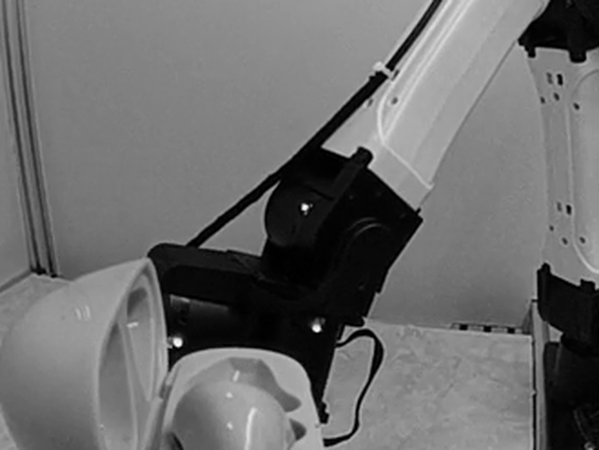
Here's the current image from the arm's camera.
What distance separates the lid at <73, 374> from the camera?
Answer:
About 6.3 centimeters.
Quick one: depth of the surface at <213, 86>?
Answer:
About 80.6 centimeters.
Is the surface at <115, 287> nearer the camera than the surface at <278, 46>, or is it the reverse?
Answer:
The surface at <115, 287>.
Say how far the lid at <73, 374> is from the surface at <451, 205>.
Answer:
About 73.4 centimeters.
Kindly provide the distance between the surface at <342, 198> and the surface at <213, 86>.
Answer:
About 50.3 centimeters.
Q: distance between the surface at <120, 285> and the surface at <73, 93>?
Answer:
About 87.1 centimeters.
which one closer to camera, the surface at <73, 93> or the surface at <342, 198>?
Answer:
The surface at <342, 198>.
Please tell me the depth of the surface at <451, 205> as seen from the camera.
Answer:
About 76.6 centimeters.
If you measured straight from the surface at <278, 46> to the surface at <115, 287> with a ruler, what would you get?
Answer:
About 72.3 centimeters.
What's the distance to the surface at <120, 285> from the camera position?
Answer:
About 7.7 centimeters.
